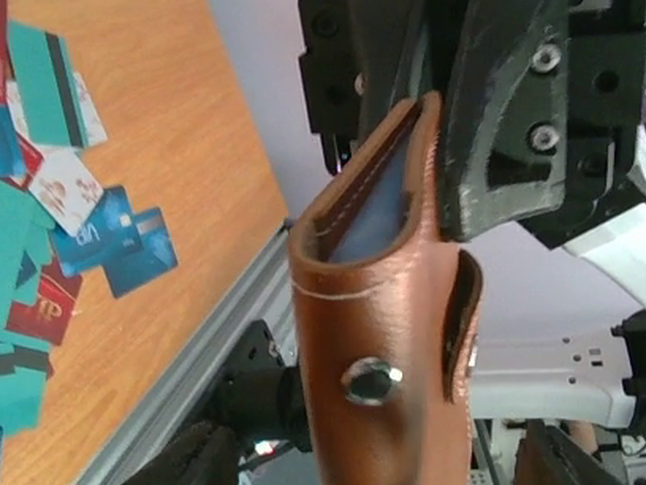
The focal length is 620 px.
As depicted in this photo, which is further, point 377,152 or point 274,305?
point 274,305

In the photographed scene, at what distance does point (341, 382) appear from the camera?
7.5 centimetres

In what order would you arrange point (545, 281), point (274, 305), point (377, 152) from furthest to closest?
point (545, 281) → point (274, 305) → point (377, 152)

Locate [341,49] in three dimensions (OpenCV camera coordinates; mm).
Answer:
(6, -57, 183)

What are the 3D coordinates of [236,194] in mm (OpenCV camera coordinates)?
(-88, -50, 652)

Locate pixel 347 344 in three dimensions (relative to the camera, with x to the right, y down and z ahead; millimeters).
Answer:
(3, 12, 72)

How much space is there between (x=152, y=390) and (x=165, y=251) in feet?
0.376

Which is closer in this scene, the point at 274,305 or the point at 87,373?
the point at 87,373

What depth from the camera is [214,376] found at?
556mm

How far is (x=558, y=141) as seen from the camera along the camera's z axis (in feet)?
0.524

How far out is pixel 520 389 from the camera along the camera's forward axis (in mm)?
444

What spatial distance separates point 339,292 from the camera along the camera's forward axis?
69mm

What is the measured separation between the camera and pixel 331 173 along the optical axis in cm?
21.3

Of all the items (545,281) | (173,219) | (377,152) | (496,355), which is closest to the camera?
(377,152)

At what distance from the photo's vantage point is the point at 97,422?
1.419 ft

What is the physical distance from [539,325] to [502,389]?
386mm

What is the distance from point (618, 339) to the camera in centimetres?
44.6

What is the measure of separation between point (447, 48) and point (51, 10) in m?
0.393

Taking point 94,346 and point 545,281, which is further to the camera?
point 545,281

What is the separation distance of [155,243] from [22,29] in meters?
0.182

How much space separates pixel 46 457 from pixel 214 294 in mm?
221

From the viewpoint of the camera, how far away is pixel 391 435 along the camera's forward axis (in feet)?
0.259

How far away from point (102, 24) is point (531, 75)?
443mm
